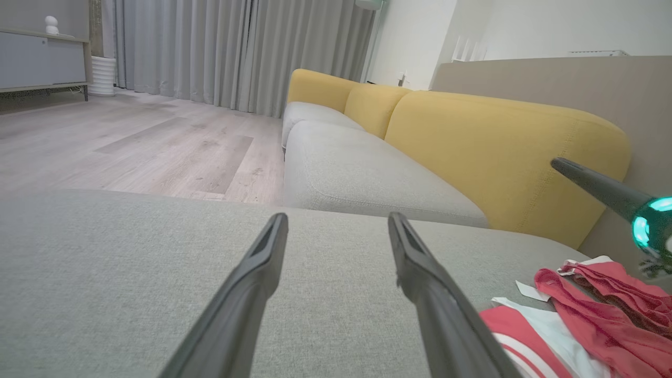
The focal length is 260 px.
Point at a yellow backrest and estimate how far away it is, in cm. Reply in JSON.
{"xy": [486, 140], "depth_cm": 86.8}
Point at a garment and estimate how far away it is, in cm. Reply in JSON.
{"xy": [605, 340], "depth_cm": 25.1}
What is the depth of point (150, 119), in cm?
203.0
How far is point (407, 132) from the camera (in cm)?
141.5
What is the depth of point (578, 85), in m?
0.886
